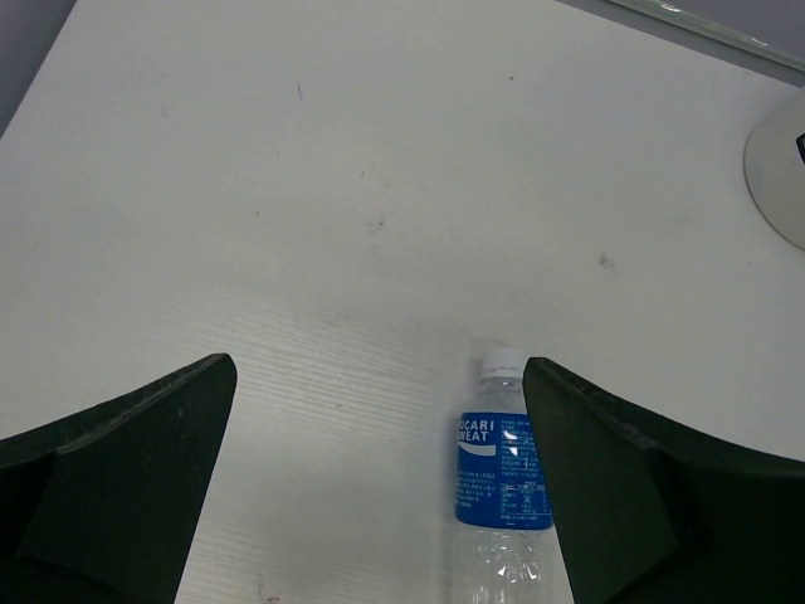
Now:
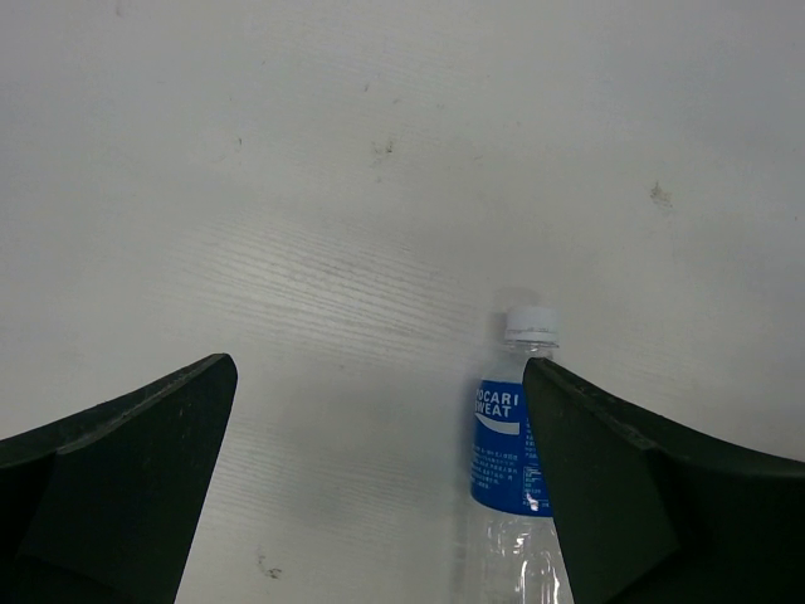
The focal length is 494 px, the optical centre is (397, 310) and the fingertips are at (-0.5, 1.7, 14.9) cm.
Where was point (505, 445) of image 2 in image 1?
[484, 465]
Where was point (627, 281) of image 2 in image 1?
[583, 331]
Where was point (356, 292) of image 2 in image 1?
[353, 340]
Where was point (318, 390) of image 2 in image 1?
[318, 427]
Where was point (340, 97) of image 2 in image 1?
[340, 181]
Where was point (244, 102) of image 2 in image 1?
[261, 183]
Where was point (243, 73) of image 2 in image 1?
[261, 161]
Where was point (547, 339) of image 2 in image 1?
[516, 375]
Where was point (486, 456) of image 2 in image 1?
[467, 478]
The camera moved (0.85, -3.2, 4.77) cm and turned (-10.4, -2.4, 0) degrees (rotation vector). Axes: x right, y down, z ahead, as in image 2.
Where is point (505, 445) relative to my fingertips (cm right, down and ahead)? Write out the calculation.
Match in image 1: (484, 465)
Lens distortion: small
Corrected for the turn = (484, 465) rotated by (10.4, 2.4, 0) degrees = (502, 372)
Parallax in y = 372 - 445 = -73 px
Pixels from centre = 372 - 310 = 62 px
Depth = (focal length × move down - pixels from centre × move ahead) / parallax = (494 × (-3.2) - 62 × 4.77) / (-73) = (-1580.8 - 295.74) / (-73) = -1876.54 / (-73) = 25.7 cm
Right of the camera = (x - centre x) × depth / focal length = (505 - 397) × 25.7 / 494 = 5.6 cm
Down from the camera = (y - centre y) × depth / focal length = (445 - 310) × 25.7 / 494 = 7.0 cm
From the fingertips = (right, down, depth) - fingertips = (5.6, 7.0, 25.7) - (-0.5, 1.7, 14.9) = (6.1, 5.3, 10.8) cm
Would the fingertips close on that exact spot? no
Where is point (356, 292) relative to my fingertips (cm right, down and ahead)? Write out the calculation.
Match in image 1: (353, 340)
Lens distortion: small
Corrected for the turn = (353, 340) rotated by (10.4, 2.4, 0) degrees = (374, 250)
Parallax in y = 250 - 292 = -42 px
Pixels from centre = 250 - 310 = -60 px
Depth = (focal length × move down - pixels from centre × move ahead) / parallax = (494 × (-3.2) - (-60) × 4.77) / (-42) = (-1580.8 - (-286.2)) / (-42) = -1294.6 / (-42) = 30.8 cm
Right of the camera = (x - centre x) × depth / focal length = (356 - 397) × 30.8 / 494 = -2.6 cm
Down from the camera = (y - centre y) × depth / focal length = (292 - 310) × 30.8 / 494 = -1.1 cm
From the fingertips = (right, down, depth) - fingertips = (-2.6, -1.1, 30.8) - (-0.5, 1.7, 14.9) = (-2.1, -2.8, 15.9) cm
Would the fingertips close on that exact spot? no
